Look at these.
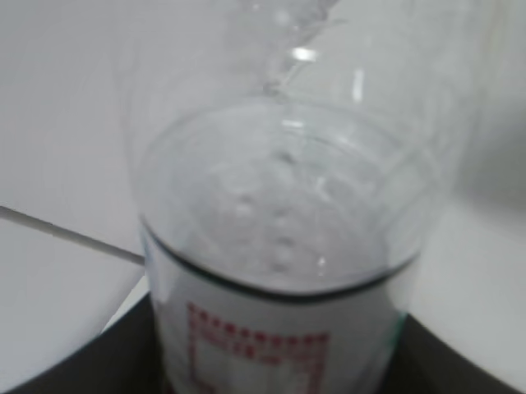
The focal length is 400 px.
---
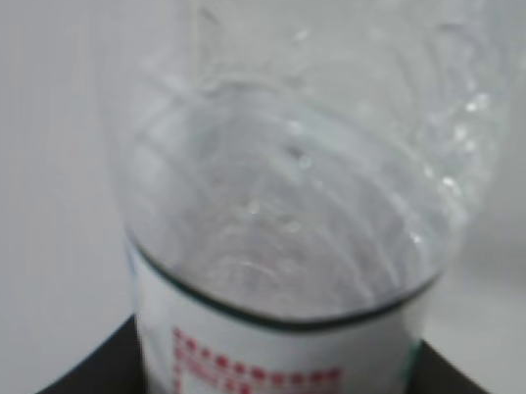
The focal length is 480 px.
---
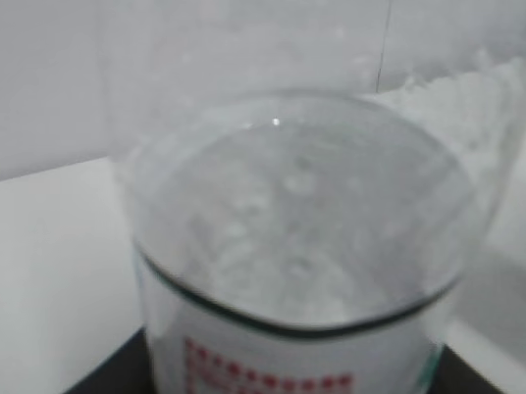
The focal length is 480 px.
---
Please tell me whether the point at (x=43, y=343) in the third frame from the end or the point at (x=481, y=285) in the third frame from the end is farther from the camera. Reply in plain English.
the point at (x=43, y=343) in the third frame from the end
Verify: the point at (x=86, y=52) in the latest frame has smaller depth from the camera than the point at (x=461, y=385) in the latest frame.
no
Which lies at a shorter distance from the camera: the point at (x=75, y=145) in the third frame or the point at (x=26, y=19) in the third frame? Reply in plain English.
The point at (x=26, y=19) in the third frame is closer to the camera.
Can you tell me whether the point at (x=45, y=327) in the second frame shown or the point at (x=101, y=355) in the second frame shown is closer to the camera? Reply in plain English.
The point at (x=101, y=355) in the second frame shown is nearer.
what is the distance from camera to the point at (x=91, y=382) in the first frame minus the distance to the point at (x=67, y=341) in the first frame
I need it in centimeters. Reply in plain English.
Approximately -28.4 centimeters.
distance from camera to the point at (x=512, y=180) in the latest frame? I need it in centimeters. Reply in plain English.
Somewhere near 33.1 centimeters.
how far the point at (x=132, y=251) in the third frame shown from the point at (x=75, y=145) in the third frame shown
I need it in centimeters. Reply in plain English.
Straight line: 12.3 centimeters.
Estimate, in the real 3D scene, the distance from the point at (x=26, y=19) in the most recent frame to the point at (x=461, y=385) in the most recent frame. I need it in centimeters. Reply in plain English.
It's about 29.7 centimeters.
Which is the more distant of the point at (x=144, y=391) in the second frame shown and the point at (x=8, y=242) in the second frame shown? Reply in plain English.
The point at (x=8, y=242) in the second frame shown is further.
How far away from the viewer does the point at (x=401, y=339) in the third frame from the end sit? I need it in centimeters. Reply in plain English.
8.3 centimeters from the camera.
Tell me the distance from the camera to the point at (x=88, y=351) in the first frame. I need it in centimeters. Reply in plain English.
Close to 7.7 centimeters.
